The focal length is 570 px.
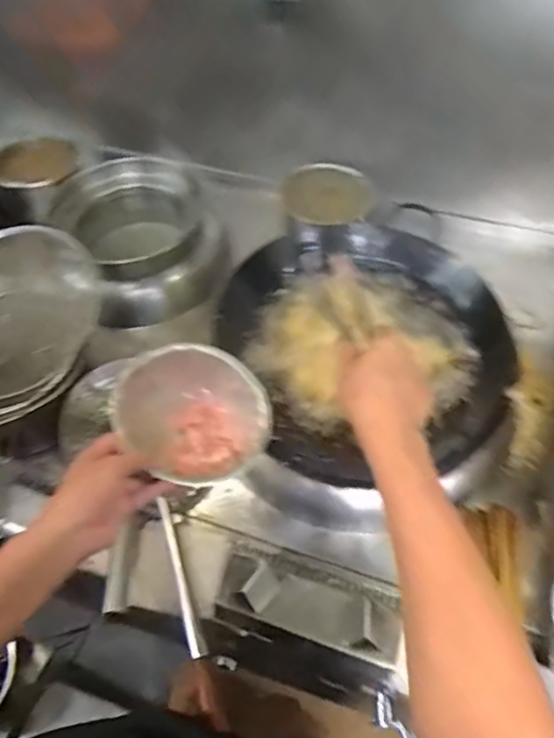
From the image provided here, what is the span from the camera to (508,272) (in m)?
1.149

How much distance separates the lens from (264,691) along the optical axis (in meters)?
1.320

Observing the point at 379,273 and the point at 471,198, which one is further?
the point at 471,198

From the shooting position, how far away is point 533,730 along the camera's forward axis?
0.312 metres

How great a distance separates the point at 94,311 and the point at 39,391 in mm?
318

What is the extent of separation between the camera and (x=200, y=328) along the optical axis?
1.203 m

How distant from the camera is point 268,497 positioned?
2.865ft

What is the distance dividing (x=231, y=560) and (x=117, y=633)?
28.93 inches

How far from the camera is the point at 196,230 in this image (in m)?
1.067

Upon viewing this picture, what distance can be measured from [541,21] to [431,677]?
149.3 centimetres

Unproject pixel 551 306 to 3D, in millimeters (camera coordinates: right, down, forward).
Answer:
(565, -129, 1180)

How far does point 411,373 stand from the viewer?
501 mm

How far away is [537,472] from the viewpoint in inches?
37.22

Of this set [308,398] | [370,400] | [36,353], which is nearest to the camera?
[370,400]

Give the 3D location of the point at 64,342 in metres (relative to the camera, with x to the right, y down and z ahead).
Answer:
(-0.334, -0.042, 0.904)

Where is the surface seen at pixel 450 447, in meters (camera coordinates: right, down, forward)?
(0.248, 0.113, 0.824)

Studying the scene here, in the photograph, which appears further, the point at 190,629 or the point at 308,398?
the point at 308,398

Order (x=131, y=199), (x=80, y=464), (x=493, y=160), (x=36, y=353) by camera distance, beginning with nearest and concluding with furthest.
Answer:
(x=80, y=464)
(x=36, y=353)
(x=131, y=199)
(x=493, y=160)

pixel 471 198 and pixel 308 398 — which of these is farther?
pixel 471 198

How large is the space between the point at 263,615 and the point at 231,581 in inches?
2.94

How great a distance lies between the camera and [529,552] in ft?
2.896

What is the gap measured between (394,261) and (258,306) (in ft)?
0.783

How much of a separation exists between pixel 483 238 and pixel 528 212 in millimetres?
555
